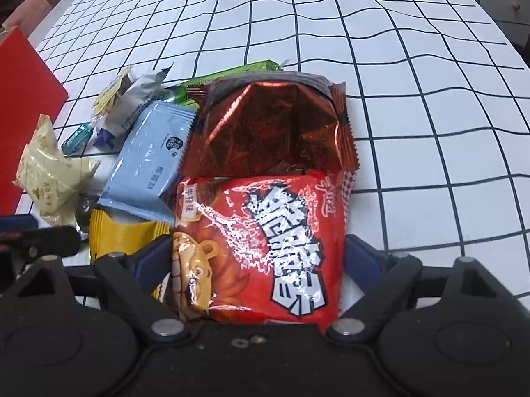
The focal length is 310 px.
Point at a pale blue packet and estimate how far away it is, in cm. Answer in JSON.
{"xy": [150, 156], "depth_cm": 19.0}
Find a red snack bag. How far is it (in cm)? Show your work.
Pixel: (258, 247)
Endpoints: (173, 241), (343, 251)
Apparent size = √((343 − 173)² + (251 − 241)²) = 170 px
Actual size ≈ 7.5 cm
Depth = focal length × actual size / apparent size = 310 × 7.5 / 170 = 13.7 cm
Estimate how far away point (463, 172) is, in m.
0.166
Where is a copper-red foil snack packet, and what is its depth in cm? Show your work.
Pixel: (260, 123)
Endpoints: (266, 72), (270, 174)
Apparent size = √((270 − 266)² + (174 − 72)²) = 102 px
Actual size ≈ 4.8 cm
Depth = focal length × actual size / apparent size = 310 × 4.8 / 102 = 14.6 cm
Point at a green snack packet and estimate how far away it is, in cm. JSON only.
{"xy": [175, 95], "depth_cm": 22.1}
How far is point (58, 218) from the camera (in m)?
0.192
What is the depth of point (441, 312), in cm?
5.5
